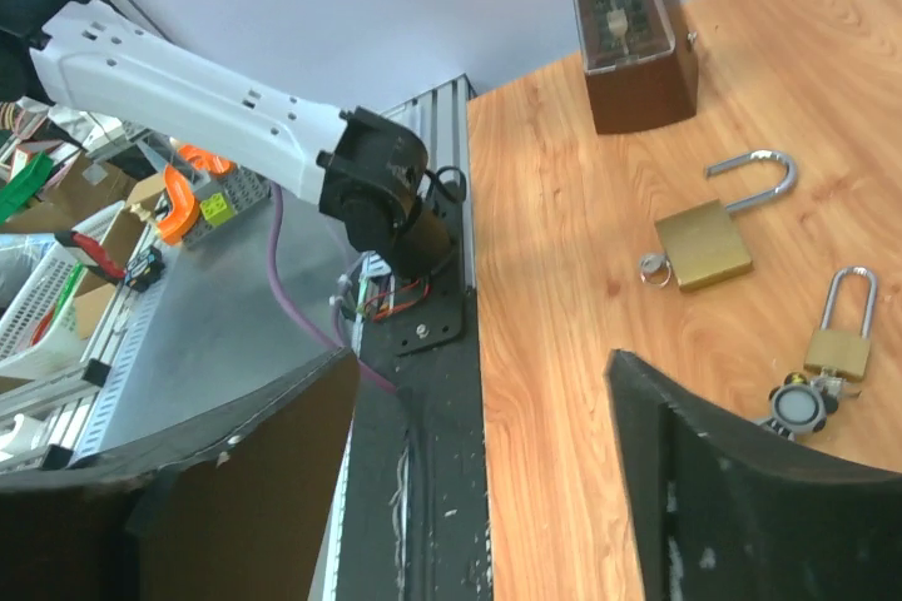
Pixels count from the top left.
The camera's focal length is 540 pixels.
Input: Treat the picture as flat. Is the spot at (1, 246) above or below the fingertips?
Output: above
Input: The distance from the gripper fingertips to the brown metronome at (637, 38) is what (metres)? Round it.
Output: 0.39 metres
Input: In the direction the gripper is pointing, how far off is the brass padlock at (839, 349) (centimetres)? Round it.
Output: 9 centimetres
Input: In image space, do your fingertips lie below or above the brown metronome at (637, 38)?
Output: below
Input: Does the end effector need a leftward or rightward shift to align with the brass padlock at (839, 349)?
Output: right
